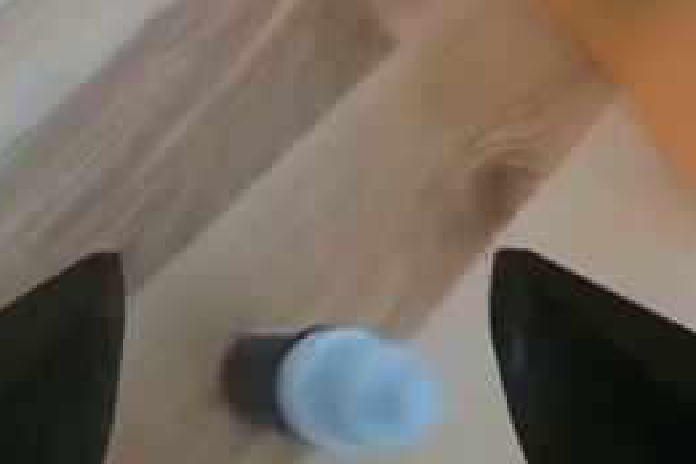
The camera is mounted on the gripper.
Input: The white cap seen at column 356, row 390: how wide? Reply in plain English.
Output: 0.9 inches or so.
